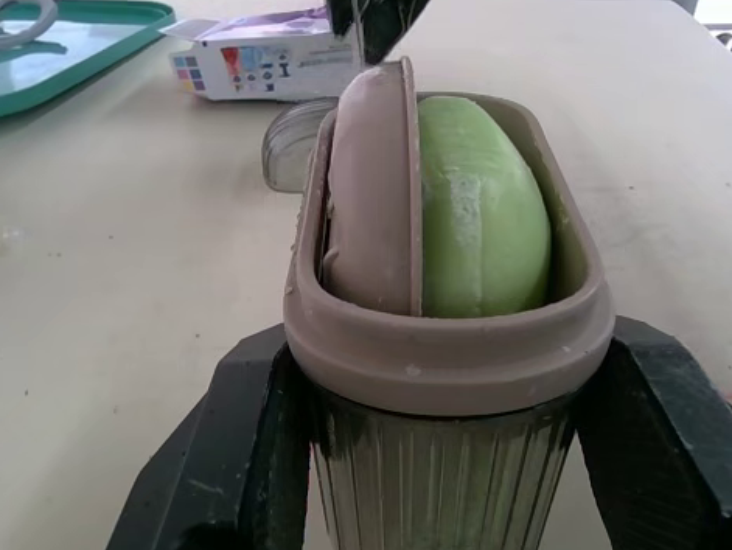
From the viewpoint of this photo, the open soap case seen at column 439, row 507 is 8.2 centimetres away.
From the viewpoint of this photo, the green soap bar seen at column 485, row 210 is 7.6 centimetres away.
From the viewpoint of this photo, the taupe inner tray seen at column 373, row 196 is 7.5 centimetres away.
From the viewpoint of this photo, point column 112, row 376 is 18.5 centimetres away.
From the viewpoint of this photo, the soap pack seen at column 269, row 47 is 33.5 centimetres away.
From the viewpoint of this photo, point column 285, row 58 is 34.0 centimetres away.
